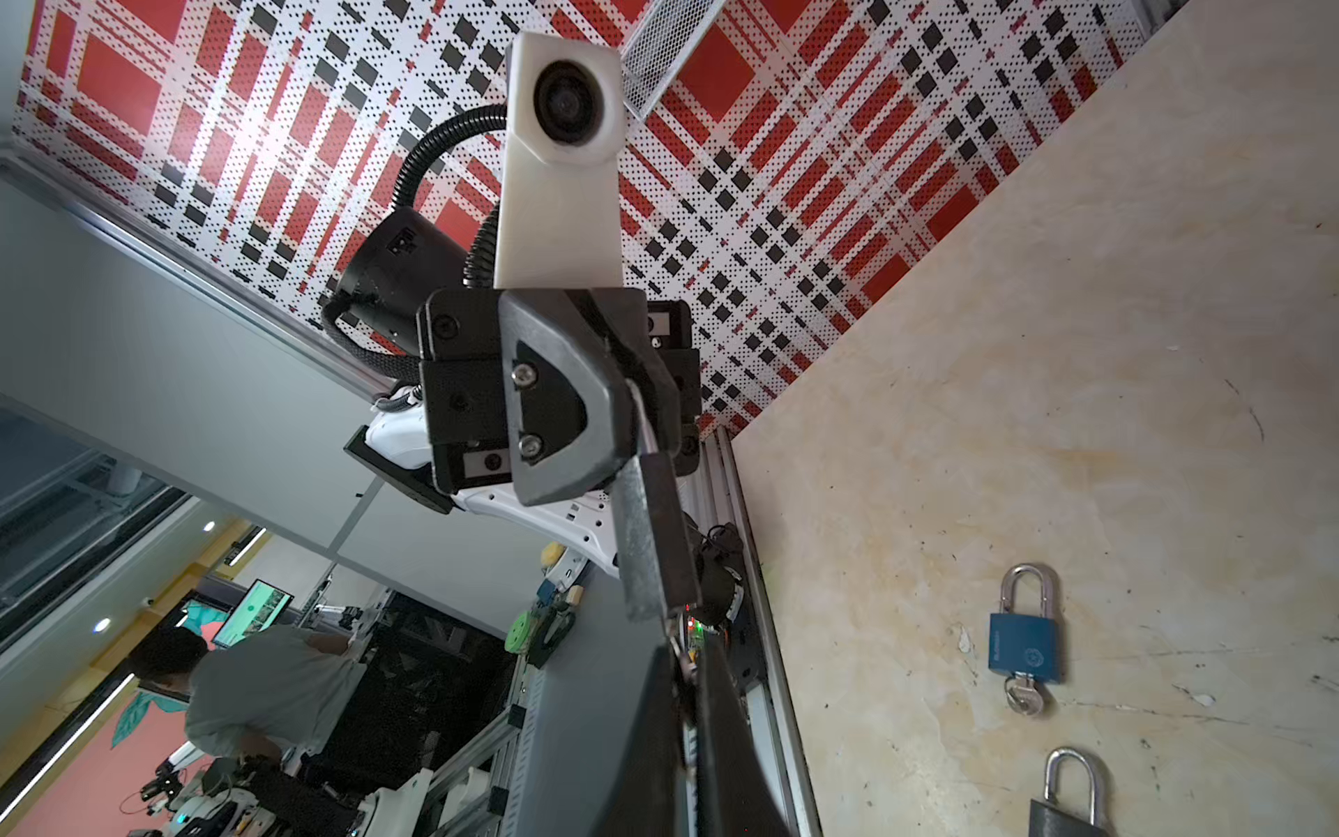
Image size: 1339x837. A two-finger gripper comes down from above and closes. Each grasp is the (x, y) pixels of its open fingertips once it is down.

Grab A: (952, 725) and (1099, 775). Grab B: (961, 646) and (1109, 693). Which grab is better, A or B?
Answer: B

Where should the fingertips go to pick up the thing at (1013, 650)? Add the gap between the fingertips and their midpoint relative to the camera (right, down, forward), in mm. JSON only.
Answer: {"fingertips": [[978, 656], [1084, 677]], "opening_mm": 59, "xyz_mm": [223, 154, 300]}

